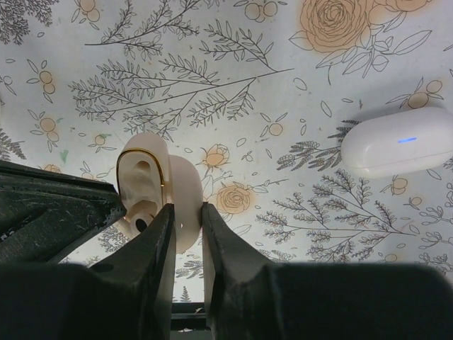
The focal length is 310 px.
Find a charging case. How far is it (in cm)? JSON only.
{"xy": [400, 143], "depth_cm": 18.4}
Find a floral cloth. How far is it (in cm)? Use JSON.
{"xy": [250, 78], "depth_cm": 20.2}
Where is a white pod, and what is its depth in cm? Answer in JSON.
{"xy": [157, 175], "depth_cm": 14.2}
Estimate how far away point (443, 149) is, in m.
0.181
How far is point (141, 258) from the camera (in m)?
0.081
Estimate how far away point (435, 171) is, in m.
0.212
